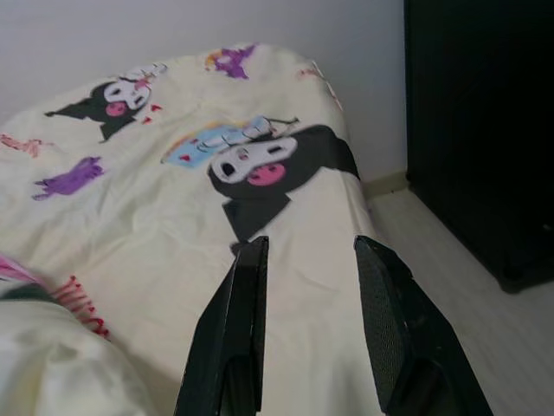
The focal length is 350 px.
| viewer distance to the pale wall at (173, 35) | 33 in |
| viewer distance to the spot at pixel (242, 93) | 26 in |
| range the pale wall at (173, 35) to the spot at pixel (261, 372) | 36 in |
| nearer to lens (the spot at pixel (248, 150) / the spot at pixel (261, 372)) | the spot at pixel (261, 372) |
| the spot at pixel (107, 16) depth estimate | 31 in |
